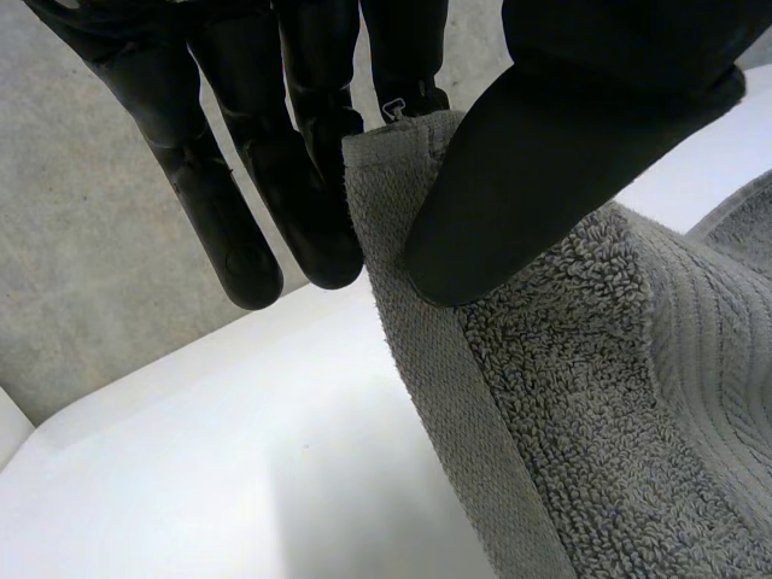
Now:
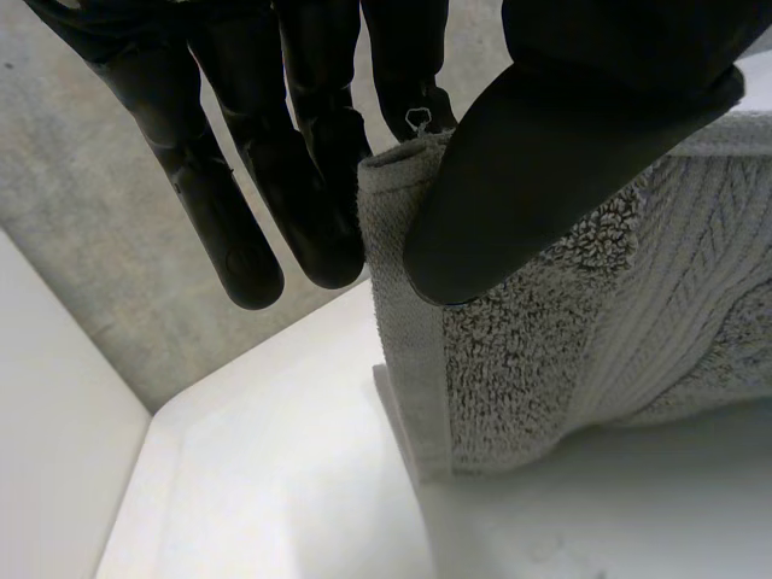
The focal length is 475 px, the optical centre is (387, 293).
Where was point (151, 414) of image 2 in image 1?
[34, 425]
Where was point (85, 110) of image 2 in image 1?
out of view
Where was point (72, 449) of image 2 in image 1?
out of view
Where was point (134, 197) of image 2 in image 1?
[24, 170]
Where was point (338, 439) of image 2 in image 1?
[187, 510]
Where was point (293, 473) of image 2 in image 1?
[119, 554]
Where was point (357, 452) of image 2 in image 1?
[199, 537]
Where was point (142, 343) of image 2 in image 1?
[30, 342]
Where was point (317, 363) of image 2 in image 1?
[214, 389]
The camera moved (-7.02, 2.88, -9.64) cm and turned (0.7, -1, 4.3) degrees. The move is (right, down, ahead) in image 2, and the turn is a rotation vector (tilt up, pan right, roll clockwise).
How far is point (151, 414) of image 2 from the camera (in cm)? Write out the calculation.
Same point in image 1: (34, 425)
Lens distortion: small
With the camera's turn undone = (34, 425) rotated by (-0.7, 1, -4.3) degrees = (56, 455)
Disparity in x = 56 - 151 = -95 px
Pixels from centre = 56 - 387 = -331 px
Depth = (focal length * move right - pixels from centre * move ahead) / disparity = (475 * (-7.02) - (-331) * (-9.64)) / (-95) = (-3334.5 - 3190.84) / (-95) = -6525.34 / (-95) = 68.7 cm
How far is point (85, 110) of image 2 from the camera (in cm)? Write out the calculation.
Same point in image 1: out of view, so can't triangulate
Estimated depth ≈ 60.9 cm
